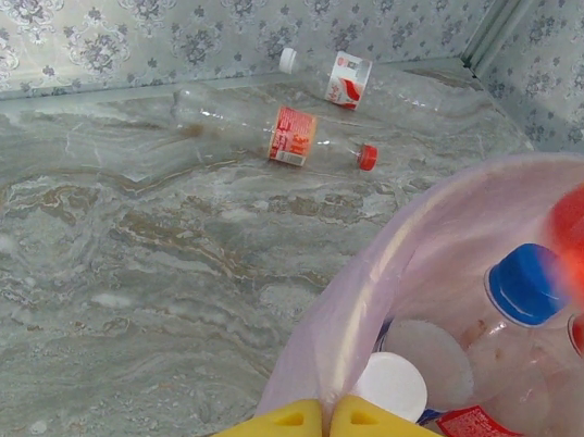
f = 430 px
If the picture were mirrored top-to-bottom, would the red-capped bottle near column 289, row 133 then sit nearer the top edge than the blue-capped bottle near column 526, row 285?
no
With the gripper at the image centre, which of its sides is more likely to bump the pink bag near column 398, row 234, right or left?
right
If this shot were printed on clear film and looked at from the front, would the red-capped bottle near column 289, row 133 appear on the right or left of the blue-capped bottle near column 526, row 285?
left
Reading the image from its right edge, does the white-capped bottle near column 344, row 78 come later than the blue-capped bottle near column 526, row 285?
yes
